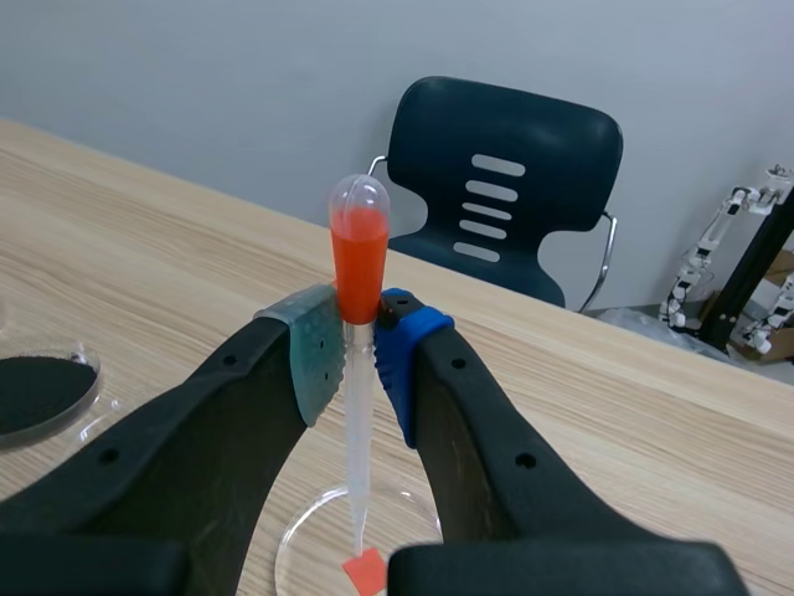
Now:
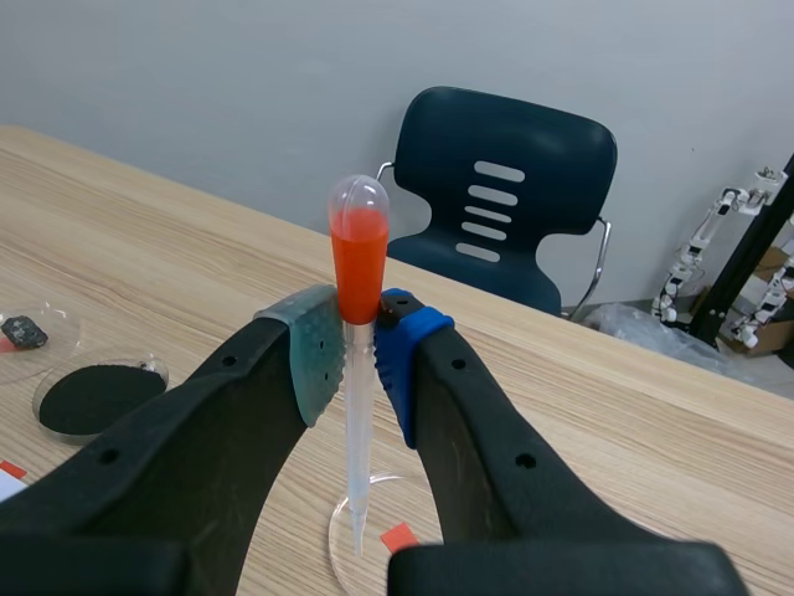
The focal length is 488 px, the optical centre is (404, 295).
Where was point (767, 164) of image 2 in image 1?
[778, 162]
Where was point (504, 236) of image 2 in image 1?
[504, 234]
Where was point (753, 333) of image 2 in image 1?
[766, 338]
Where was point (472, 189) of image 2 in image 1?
[469, 184]
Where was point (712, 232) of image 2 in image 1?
[721, 233]
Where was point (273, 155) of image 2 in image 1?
[261, 150]
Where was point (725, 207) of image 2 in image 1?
[734, 207]
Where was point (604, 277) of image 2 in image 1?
[610, 278]
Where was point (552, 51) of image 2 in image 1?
[553, 41]
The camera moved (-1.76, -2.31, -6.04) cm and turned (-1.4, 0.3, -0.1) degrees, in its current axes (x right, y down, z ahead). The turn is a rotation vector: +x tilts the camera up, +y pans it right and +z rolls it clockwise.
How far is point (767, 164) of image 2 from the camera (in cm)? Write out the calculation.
Match in image 1: (778, 162)
Lens distortion: small
With the camera's turn undone = (778, 162) rotated by (1.4, -0.3, 0.1) degrees = (777, 150)
Shift in y = 150 - 164 = -14 px
Pixels from centre = 150 - 295 = -145 px
Depth = (focal length × move down - pixels from centre × move ahead) / shift = (488 × (-2.31) - (-145) × (-6.04)) / (-14) = (-1127.28 - 875.8) / (-14) = -2003.08 / (-14) = 143.1 cm
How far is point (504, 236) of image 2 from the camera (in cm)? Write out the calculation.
Match in image 1: (504, 234)
Lens distortion: small
With the camera's turn undone = (504, 234) rotated by (1.4, -0.3, 0.1) degrees = (502, 222)
Shift in y = 222 - 236 = -14 px
Pixels from centre = 222 - 295 = -73 px
Depth = (focal length × move down - pixels from centre × move ahead) / shift = (488 × (-2.31) - (-73) × (-6.04)) / (-14) = (-1127.28 - 440.92) / (-14) = -1568.2 / (-14) = 112.0 cm
